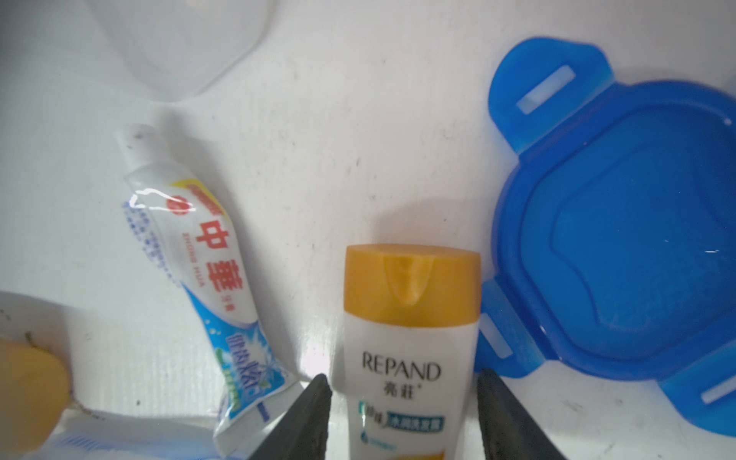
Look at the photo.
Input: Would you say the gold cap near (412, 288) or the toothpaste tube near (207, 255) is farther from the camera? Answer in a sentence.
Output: Of the gold cap near (412, 288) and the toothpaste tube near (207, 255), the more remote from the camera is the toothpaste tube.
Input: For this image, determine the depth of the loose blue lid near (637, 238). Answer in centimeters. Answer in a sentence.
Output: The camera is separated from the loose blue lid near (637, 238) by 7.8 cm.
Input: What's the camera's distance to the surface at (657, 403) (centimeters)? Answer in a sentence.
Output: The camera sees the surface at (657, 403) at a depth of 8.9 cm.
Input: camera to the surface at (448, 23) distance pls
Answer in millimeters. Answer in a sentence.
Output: Along the camera's viewing axis, the surface at (448, 23) is 83 mm out.
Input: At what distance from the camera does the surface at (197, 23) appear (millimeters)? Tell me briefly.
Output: The surface at (197, 23) is at a depth of 88 mm.
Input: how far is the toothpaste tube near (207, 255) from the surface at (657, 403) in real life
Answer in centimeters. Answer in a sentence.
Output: The estimated distance from the toothpaste tube near (207, 255) to the surface at (657, 403) is 16.3 cm.
